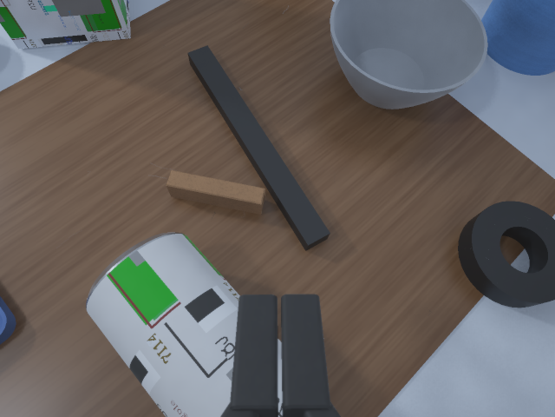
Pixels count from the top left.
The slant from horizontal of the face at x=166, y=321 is 5°.
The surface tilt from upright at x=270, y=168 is 90°.
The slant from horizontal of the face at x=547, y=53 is 87°.
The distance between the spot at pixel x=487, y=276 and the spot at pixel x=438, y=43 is 192 mm.
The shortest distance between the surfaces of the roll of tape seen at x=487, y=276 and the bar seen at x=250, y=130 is 93 mm.
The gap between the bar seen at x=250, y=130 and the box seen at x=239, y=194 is 6 mm.
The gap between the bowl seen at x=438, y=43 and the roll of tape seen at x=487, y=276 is 83 mm.
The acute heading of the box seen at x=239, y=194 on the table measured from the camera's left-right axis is 11°.
